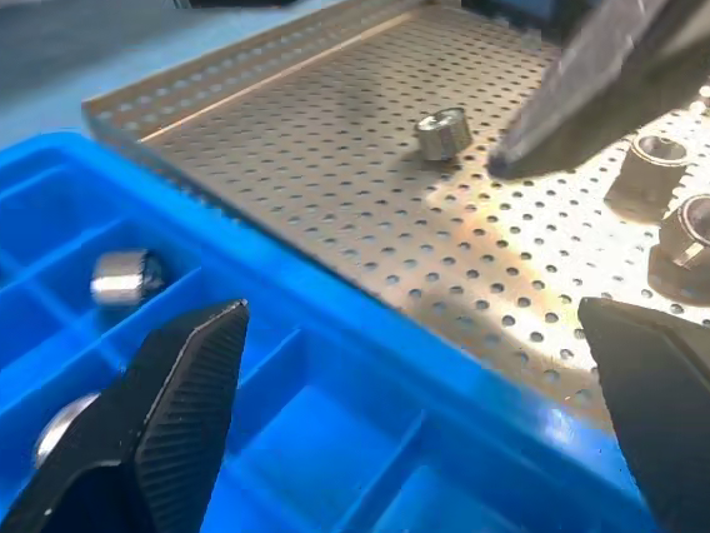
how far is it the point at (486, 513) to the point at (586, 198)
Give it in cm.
20.5
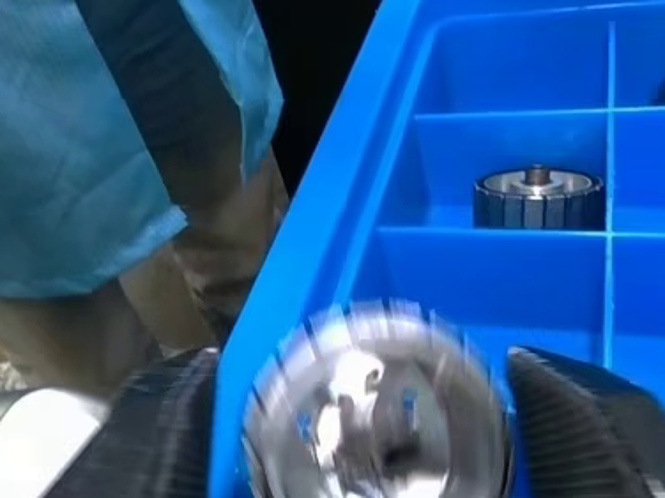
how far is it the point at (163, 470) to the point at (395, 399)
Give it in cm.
2.9
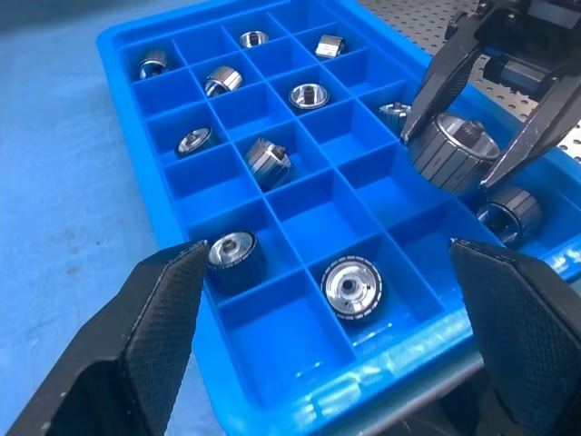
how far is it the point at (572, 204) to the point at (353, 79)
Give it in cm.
20.7
